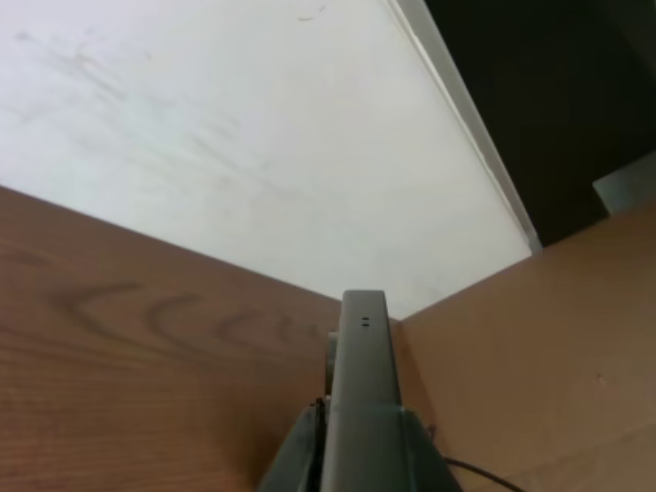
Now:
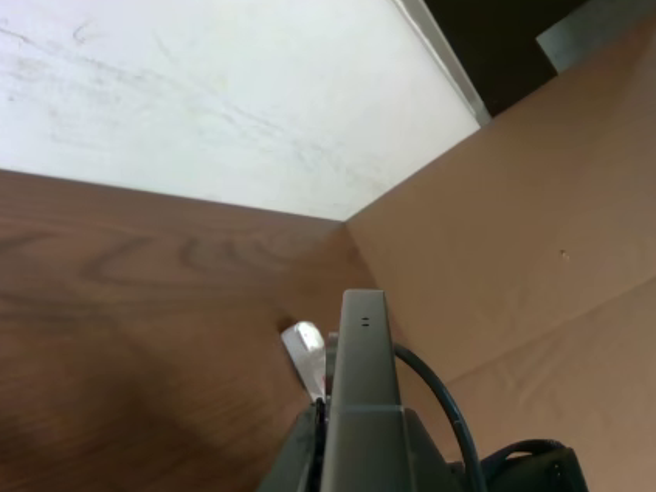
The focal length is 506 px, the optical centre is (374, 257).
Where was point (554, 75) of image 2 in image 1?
[605, 216]
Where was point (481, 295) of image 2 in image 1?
[520, 406]
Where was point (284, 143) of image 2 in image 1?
[372, 249]
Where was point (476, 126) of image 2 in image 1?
[529, 253]
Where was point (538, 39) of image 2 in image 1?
[594, 184]
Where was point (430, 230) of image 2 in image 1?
[478, 339]
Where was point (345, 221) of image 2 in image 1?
[401, 320]
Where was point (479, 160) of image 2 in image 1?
[530, 283]
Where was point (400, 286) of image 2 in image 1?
[445, 386]
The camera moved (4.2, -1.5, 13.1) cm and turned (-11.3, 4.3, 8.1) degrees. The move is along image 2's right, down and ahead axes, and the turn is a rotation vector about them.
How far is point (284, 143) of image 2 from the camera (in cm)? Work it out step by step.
In image 1: (372, 249)
Lens distortion: small
With the camera's turn undone = (372, 249) rotated by (11.3, -4.3, -8.1) degrees = (325, 151)
Disparity in x = 325 − 284 = 41 px
Pixels from centre = 325 − 374 = -49 px
Depth = (focal length × move right − pixels from centre × move ahead) ÷ disparity = (506 × 4.2 − (-49) × 13.1) ÷ 41 = (2125.2 − (-641.9)) ÷ 41 = 2767.1 ÷ 41 = 67.5 cm
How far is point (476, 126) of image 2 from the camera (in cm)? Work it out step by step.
In image 1: (529, 253)
Lens distortion: small
With the camera's turn undone = (529, 253) rotated by (11.3, -4.3, -8.1) degrees = (482, 134)
Disparity in y = 134 − 126 = 8 px, too small to triangulate
Depth ≈ 100.3 cm
